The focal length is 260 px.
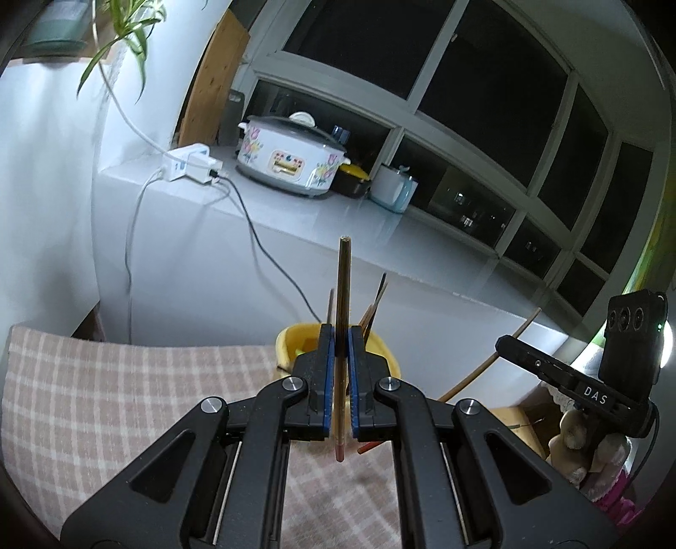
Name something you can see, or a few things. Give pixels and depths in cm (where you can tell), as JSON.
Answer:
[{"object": "brown chopstick", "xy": [343, 286], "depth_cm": 10.9}, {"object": "tub", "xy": [292, 341], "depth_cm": 29.7}, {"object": "checked tablecloth", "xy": [106, 392]}]

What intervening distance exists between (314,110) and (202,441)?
44.78 inches

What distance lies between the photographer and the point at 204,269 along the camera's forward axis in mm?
400

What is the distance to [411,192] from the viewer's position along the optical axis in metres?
0.914

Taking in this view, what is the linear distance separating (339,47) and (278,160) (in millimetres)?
745

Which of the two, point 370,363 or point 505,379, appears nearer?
point 370,363

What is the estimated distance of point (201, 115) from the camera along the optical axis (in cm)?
60.1

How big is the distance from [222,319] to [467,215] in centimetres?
121.9

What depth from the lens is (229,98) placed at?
787mm

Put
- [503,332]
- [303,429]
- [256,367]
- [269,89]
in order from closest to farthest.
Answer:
1. [303,429]
2. [256,367]
3. [503,332]
4. [269,89]

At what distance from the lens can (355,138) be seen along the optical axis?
3.340ft

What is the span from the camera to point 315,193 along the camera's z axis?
60.5 centimetres

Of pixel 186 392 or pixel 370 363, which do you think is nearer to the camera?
pixel 370 363

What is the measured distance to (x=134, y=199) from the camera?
326mm

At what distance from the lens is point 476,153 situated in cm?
103.3

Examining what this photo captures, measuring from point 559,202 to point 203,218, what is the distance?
1860 millimetres

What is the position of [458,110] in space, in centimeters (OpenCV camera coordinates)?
(54.3, -71.7, 93.6)

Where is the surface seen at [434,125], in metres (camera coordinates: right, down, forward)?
(0.419, -0.628, 0.967)
